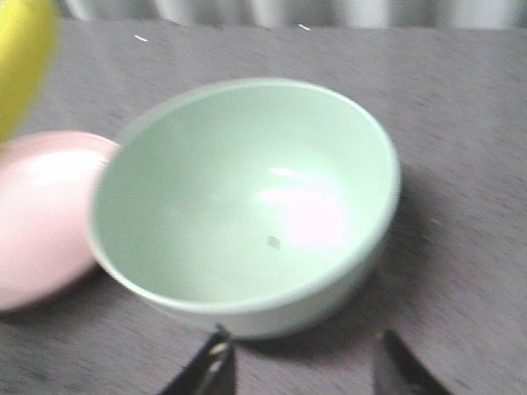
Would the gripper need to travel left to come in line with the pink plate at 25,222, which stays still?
yes
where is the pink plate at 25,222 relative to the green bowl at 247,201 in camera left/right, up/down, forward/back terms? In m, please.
0.202 meters to the left, 0.017 meters down, 0.043 meters forward
